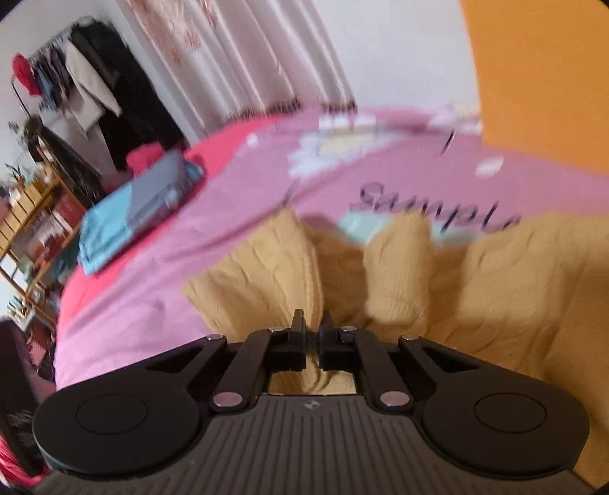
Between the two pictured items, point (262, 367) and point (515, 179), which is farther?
point (515, 179)

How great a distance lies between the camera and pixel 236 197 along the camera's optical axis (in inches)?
16.00

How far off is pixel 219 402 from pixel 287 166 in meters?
0.391

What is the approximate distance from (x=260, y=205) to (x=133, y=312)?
224 mm

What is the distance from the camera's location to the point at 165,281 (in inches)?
13.15

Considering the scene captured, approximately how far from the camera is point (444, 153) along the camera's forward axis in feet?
0.982

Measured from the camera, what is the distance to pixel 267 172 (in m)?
0.419

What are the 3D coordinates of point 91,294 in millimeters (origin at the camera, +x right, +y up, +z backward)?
(-394, -77, -390)

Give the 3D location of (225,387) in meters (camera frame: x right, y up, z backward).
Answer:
(-0.021, -0.033, -0.061)

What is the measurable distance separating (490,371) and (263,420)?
0.058m

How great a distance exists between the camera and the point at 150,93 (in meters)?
1.111

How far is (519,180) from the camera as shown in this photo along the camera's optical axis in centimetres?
22.8

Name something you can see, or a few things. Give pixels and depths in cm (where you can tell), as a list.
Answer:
- clothes rack (76,75)
- wooden shelf (30,213)
- yellow sweater (494,286): 16.3 cm

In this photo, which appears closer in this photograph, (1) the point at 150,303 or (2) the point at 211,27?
(1) the point at 150,303

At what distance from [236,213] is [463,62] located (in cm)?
35.9

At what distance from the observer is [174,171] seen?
1.562 feet

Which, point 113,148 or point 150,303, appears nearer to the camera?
point 150,303

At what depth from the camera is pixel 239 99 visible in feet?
2.708
